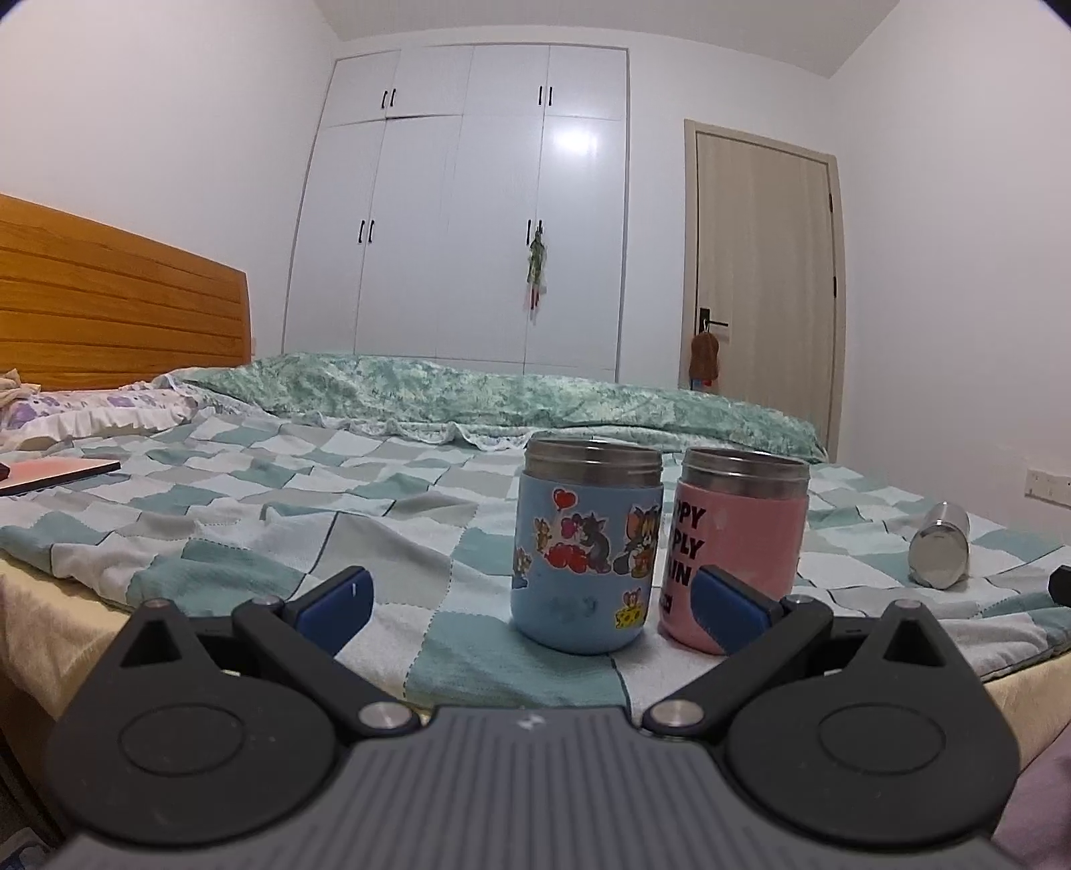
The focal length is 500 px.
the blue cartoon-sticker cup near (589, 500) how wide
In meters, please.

0.078

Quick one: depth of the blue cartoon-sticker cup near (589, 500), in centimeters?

24.9

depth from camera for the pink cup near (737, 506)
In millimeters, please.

250

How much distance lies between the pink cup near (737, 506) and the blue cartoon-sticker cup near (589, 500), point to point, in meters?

0.081

